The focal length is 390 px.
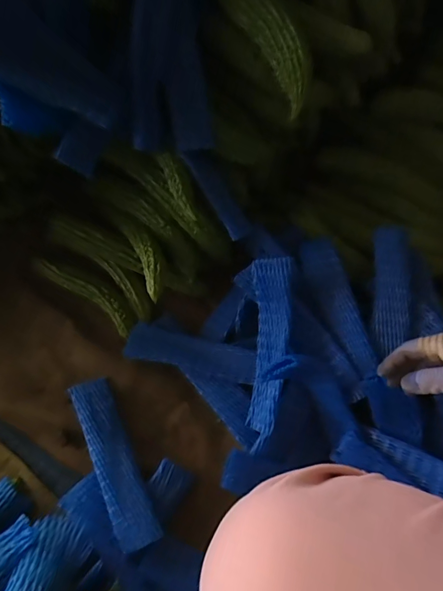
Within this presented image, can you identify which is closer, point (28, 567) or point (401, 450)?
point (28, 567)

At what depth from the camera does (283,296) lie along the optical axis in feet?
1.73

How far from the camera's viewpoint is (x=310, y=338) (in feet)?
1.82

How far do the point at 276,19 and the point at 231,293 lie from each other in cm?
37.1

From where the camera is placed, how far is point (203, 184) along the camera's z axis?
1.796 ft

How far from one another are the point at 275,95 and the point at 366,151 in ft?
0.70

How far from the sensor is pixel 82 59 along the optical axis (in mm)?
465

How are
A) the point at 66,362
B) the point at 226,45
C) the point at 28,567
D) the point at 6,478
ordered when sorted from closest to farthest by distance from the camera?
the point at 28,567, the point at 226,45, the point at 6,478, the point at 66,362

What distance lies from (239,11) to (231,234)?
0.865 ft

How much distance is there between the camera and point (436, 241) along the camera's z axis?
625 mm

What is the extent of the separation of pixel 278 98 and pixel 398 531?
19.00 inches

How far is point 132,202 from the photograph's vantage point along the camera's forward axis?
61.3cm

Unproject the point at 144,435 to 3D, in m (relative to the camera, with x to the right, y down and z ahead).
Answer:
(-0.114, 0.206, 0.578)

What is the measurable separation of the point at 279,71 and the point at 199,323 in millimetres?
385

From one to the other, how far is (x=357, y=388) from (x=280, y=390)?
0.10 metres

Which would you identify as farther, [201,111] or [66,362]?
[66,362]

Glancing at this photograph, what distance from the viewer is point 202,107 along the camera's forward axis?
1.649 ft

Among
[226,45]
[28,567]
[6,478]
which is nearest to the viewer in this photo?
[28,567]

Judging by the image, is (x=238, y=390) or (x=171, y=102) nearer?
(x=171, y=102)

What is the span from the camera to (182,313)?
65.5 centimetres

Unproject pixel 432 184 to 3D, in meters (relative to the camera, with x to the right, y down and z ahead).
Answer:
(0.341, -0.179, 0.634)

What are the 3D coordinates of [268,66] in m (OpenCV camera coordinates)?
(0.057, -0.275, 0.471)

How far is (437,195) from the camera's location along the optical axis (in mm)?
634
